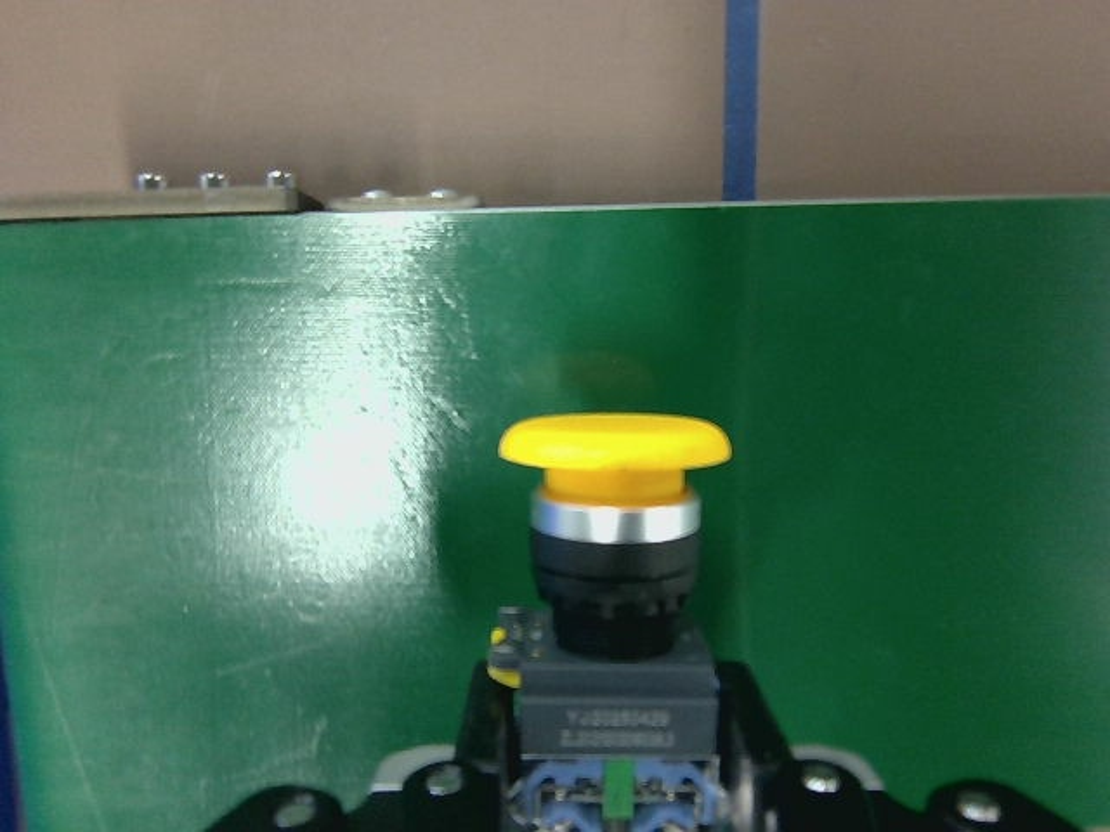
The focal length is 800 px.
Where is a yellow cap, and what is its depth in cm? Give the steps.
Location: (614, 444)
Edges: (505, 459), (727, 459)
Apparent size = 727 − 505 = 222 px
Physical size ≈ 4.1 cm
Depth = focal length × physical size ÷ apparent size = 800 × 4.1 ÷ 222 = 14.8 cm
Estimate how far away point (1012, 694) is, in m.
0.192
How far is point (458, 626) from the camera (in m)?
0.188
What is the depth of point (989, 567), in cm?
18.9
